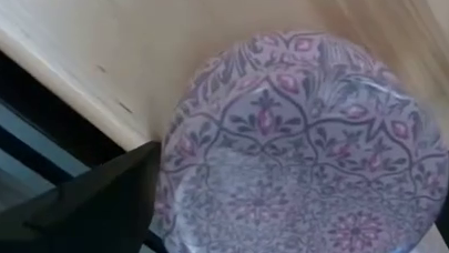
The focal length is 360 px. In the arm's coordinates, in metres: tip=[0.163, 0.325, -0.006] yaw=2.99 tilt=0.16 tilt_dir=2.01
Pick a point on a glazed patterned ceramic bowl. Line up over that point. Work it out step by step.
Glazed patterned ceramic bowl: pixel (304, 181)
Spot straight below the gripper: (294, 157)
Gap right in the image ≈ -0.002 m
Gap up in the image ≈ 0.014 m, after correcting for the viewing angle (in raw pixels, the point is below the landing spot)
Image right, in the arm's axes = (cos(yaw), sin(yaw)) = (cos(2.99), sin(2.99)) = (-0.989, 0.151)
Image up, in the arm's axes = (-sin(yaw), cos(yaw)) = (-0.151, -0.989)
Move = gap right * image right + gap up * image up = -0.002 * (-0.989, 0.151) + 0.014 * (-0.151, -0.989) = (0.000, -0.014) m
Goal = tip + move = (0.163, 0.325) + (0.000, -0.014) = (0.163, 0.311) m
Length of the move = sqrt(0.000^2 + (-0.014)^2) = 0.014 m
Lined up to begin with (within 0.02 m)? 0.014 < 0.02, so yes
